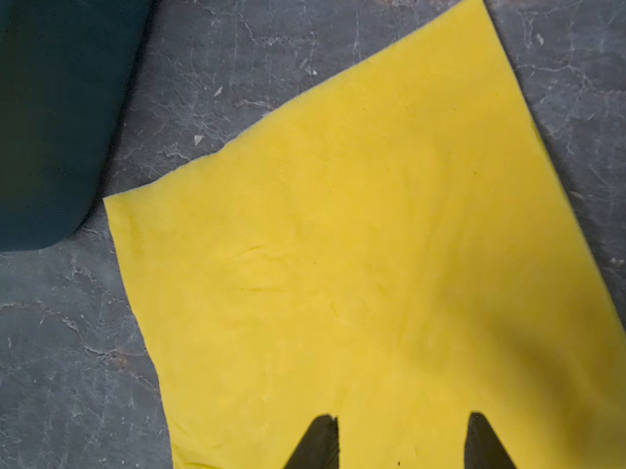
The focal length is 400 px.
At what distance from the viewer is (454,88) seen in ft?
0.482

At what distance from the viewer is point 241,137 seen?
0.200m

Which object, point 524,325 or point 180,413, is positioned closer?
point 524,325

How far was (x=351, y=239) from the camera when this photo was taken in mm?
166

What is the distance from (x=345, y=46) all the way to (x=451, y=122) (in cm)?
6.1

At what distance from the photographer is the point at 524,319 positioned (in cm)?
13.0

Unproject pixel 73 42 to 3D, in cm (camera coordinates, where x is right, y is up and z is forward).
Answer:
(-10.5, 8.3, 20.9)

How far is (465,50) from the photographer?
145mm

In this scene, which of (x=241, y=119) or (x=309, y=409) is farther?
(x=241, y=119)

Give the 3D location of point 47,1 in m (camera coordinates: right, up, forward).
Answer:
(-0.108, 0.093, 0.194)

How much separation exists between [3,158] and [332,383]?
16.5cm

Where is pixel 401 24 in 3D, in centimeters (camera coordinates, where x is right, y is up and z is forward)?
(3.8, 8.3, 16.3)

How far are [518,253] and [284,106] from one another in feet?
0.388

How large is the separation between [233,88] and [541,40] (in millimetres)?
142

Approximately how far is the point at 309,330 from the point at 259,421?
0.044 m

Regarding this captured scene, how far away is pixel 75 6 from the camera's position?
0.204 metres

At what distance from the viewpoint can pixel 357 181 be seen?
0.167 m

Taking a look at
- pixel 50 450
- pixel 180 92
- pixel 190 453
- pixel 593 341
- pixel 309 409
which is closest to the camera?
pixel 593 341

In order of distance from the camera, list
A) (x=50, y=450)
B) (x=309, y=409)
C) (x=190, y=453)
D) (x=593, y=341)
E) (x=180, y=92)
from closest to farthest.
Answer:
(x=593, y=341), (x=309, y=409), (x=190, y=453), (x=180, y=92), (x=50, y=450)

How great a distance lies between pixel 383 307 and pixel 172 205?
0.377 feet

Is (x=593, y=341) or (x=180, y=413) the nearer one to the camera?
(x=593, y=341)

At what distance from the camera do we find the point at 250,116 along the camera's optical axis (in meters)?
0.201

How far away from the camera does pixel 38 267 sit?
0.275m
